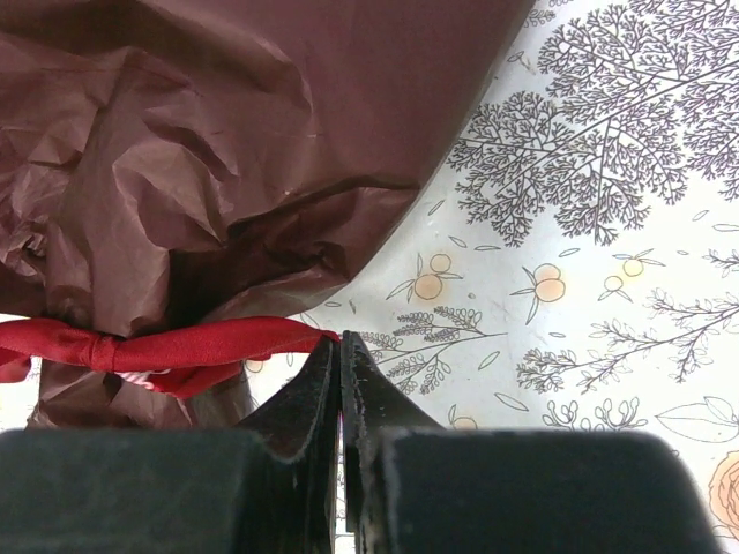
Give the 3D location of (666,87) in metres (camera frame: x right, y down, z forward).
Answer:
(0.108, -0.069, 0.187)

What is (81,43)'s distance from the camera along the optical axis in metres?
0.155

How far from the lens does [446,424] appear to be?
0.686 ft

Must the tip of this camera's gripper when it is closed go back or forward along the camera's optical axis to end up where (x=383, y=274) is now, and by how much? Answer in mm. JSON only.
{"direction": "forward", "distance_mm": 66}

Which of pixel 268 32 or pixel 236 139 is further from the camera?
pixel 236 139

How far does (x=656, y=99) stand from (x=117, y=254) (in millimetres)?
201

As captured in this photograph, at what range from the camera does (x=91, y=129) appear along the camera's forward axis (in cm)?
17.0

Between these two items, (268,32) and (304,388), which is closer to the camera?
(304,388)

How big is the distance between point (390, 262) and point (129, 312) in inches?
4.11

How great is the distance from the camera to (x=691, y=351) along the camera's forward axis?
18.6 cm

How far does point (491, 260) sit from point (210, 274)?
109 millimetres

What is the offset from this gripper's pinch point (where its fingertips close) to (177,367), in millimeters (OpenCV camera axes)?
(-58, 11, 19)

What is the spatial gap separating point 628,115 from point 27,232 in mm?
231

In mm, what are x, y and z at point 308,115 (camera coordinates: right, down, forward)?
(-17, -46, 141)

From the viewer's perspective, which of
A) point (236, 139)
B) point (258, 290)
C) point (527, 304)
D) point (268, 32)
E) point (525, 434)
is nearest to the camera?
point (525, 434)

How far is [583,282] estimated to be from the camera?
0.640 ft

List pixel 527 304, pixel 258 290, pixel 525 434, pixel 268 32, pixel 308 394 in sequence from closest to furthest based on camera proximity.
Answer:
1. pixel 525 434
2. pixel 308 394
3. pixel 268 32
4. pixel 258 290
5. pixel 527 304

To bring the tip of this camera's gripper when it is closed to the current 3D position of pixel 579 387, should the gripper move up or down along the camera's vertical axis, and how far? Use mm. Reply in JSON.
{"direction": "down", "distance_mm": 23}

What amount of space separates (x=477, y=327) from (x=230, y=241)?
104 mm

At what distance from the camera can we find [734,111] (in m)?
0.182

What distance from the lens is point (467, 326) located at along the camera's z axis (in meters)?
0.207

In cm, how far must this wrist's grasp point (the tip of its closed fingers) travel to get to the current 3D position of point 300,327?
1.7

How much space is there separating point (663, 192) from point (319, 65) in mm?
135

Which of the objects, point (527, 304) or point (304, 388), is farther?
point (527, 304)

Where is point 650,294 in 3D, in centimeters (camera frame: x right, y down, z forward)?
(10.4, 0.7, 18.9)

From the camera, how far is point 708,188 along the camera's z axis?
0.184 meters

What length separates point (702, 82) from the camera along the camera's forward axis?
18.4cm
